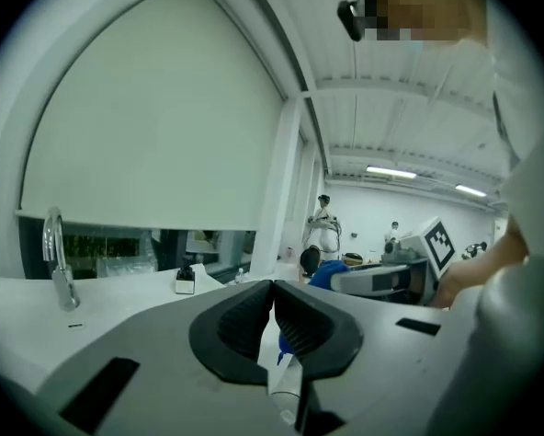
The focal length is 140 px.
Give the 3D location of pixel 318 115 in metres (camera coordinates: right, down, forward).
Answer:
(0.685, -1.493, 1.693)

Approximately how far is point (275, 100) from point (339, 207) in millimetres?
3478

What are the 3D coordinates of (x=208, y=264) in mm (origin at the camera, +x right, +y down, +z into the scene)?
(-683, 503, 1374)

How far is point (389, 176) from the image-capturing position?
120.01 inches

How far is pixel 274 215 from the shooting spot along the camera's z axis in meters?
1.383

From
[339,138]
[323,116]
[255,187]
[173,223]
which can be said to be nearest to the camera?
[173,223]

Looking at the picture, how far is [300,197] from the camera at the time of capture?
2249 millimetres

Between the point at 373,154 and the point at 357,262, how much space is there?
2.255 meters

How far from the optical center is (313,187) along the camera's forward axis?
289.7 cm

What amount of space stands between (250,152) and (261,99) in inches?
21.55

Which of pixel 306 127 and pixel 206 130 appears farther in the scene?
pixel 306 127

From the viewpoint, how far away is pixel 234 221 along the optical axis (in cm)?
104.2

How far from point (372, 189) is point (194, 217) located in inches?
177.24

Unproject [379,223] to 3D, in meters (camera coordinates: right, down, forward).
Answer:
(3.079, 0.188, 3.444)

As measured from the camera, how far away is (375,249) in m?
3.412

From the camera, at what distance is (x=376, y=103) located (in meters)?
1.310

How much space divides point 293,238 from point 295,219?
1.037 ft

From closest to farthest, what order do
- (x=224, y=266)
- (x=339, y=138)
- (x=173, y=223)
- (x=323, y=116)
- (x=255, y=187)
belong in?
(x=173, y=223) < (x=255, y=187) < (x=224, y=266) < (x=323, y=116) < (x=339, y=138)

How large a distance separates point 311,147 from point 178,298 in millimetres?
2597

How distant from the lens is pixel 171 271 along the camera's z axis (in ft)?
1.463

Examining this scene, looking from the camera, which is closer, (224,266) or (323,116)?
(224,266)

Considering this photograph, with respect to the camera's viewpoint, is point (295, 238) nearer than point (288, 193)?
No

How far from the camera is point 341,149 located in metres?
2.636
